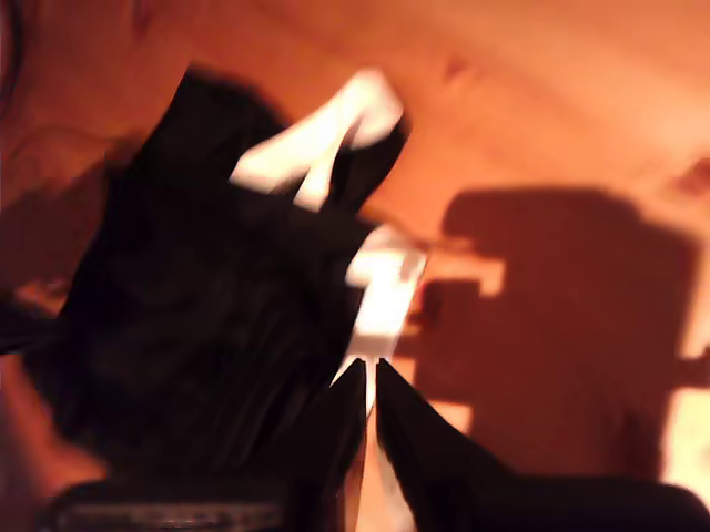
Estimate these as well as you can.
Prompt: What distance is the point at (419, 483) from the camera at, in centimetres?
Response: around 7.7 cm

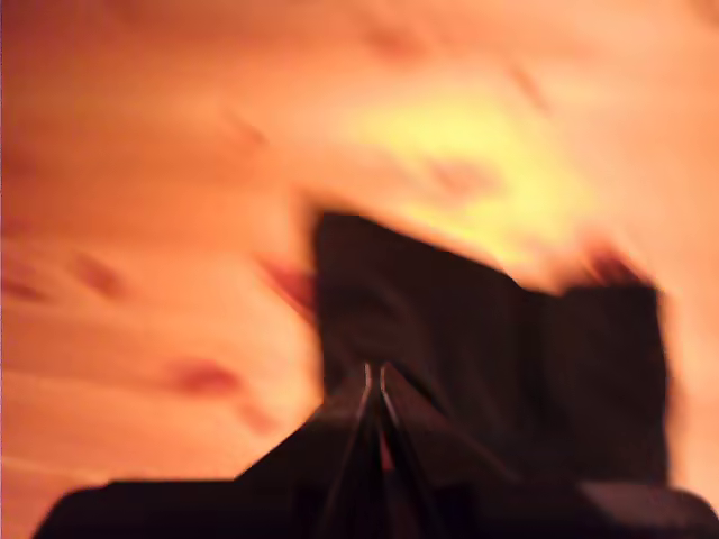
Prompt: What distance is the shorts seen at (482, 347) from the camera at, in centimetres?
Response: around 30.3 cm

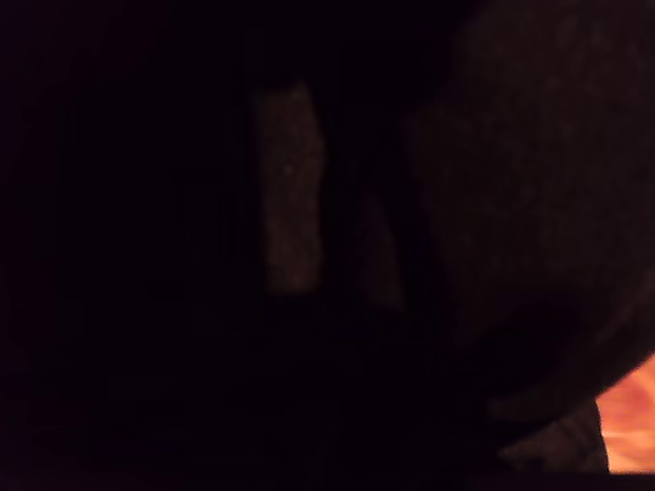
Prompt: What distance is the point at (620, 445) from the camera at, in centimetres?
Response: around 16.6 cm

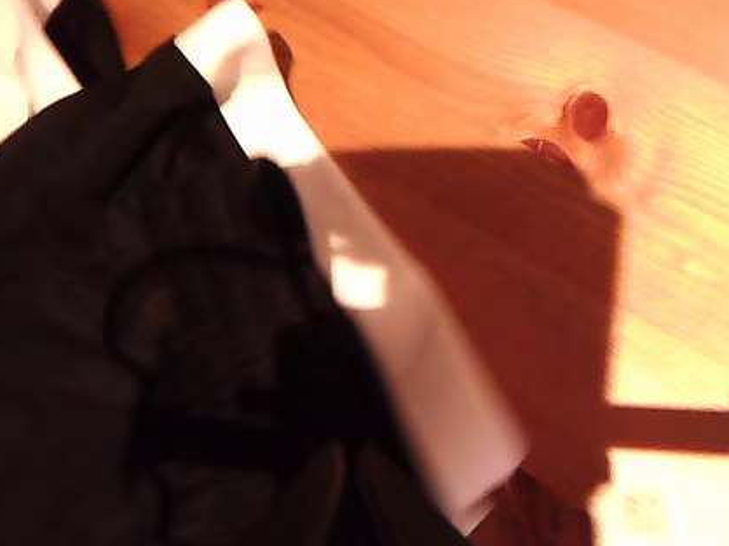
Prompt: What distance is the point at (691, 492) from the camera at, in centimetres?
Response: around 25.1 cm

